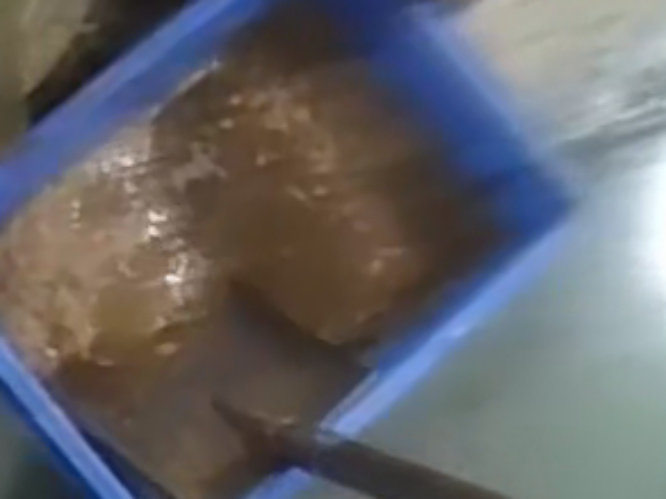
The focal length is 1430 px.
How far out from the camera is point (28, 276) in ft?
4.067

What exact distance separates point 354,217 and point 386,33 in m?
0.171

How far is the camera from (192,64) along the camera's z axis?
1.303 metres

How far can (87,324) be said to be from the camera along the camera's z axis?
126.1 centimetres

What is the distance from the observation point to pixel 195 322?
1295 millimetres

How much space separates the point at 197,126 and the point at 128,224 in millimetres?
112

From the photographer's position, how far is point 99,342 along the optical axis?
1267 millimetres

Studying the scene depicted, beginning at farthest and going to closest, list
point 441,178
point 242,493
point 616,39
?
point 616,39 > point 441,178 > point 242,493

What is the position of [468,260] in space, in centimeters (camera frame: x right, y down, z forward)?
(12.0, 1.0, 128.3)

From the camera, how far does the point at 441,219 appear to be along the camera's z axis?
1.298 m

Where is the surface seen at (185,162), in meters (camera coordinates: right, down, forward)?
(-0.136, -0.080, 1.312)

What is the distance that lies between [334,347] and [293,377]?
0.047 meters

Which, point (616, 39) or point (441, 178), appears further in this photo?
point (616, 39)

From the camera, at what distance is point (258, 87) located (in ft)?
4.344

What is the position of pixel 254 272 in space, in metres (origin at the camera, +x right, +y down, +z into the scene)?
(-0.073, 0.021, 1.317)

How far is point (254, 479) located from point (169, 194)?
0.295 meters

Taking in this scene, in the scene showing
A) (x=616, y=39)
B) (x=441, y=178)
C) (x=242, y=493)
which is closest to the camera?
(x=242, y=493)

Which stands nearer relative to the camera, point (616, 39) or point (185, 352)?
point (185, 352)

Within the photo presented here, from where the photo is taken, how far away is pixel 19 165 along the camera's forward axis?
123.1cm

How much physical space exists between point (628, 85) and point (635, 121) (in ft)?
0.115

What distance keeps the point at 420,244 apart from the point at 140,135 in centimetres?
27.6

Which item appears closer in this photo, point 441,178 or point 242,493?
point 242,493

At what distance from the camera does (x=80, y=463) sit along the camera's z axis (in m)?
1.089
